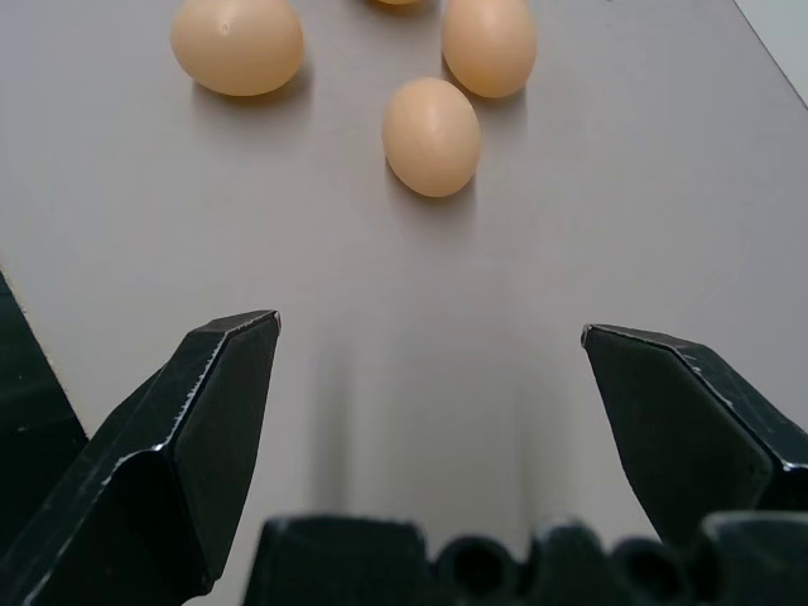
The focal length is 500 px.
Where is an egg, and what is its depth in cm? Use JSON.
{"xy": [240, 47], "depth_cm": 17.6}
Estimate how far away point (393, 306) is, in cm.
20.0
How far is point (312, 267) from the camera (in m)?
0.199
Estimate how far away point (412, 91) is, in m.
0.183
